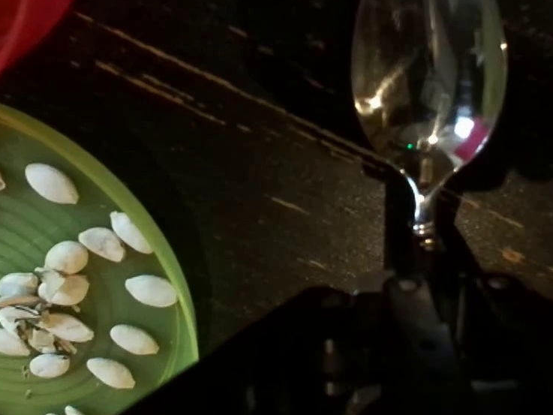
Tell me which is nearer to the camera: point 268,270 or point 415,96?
point 415,96

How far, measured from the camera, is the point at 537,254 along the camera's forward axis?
0.178m

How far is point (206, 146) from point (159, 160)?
1.9cm

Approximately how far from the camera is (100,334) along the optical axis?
0.229 metres

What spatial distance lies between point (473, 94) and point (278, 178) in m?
0.071

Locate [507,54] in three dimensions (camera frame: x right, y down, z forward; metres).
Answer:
(0.067, -0.044, 0.153)

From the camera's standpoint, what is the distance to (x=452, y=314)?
14.1 cm

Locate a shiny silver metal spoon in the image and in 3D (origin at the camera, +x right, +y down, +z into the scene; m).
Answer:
(430,52), at (0.041, -0.041, 0.143)

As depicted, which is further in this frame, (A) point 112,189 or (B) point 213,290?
(B) point 213,290

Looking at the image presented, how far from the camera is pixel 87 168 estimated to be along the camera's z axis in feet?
0.619

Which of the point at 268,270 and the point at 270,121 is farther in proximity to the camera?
the point at 268,270

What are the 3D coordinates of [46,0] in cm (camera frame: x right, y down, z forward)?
(-5.7, -5.2, 14.2)

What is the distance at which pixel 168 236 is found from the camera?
0.208 meters

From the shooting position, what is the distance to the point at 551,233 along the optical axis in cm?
17.4

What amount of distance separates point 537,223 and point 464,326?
0.061 metres

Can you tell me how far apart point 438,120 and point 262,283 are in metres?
0.094

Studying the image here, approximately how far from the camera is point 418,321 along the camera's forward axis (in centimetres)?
10.6

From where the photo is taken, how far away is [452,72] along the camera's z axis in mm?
143
